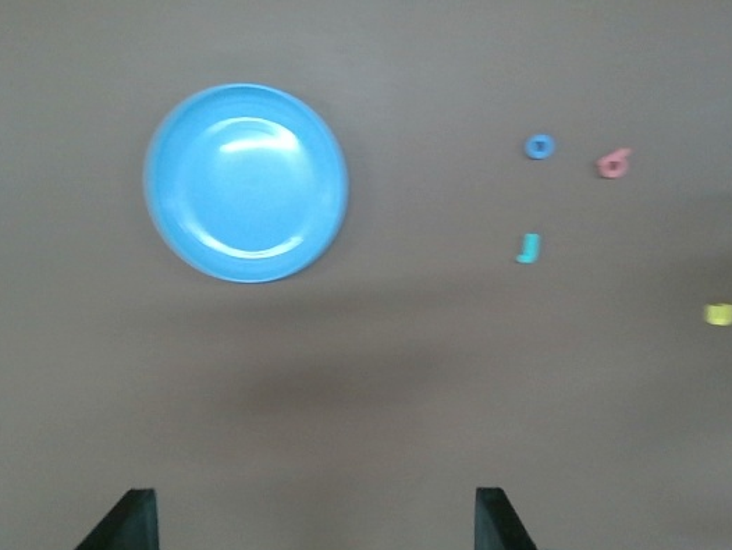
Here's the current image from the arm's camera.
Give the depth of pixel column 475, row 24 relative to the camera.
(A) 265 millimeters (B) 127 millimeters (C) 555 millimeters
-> C
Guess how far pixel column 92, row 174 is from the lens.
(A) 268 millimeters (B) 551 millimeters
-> B
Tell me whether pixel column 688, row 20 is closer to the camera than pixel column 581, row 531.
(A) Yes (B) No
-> A
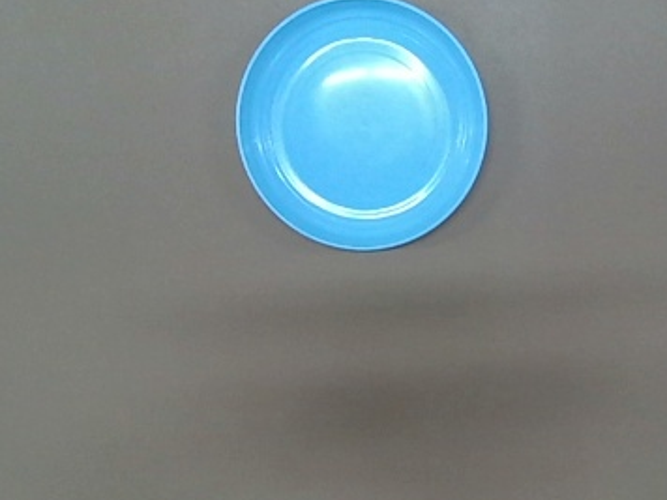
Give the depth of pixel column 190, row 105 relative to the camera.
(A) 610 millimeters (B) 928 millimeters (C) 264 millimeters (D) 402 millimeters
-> A
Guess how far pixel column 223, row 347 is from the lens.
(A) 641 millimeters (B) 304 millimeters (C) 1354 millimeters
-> A
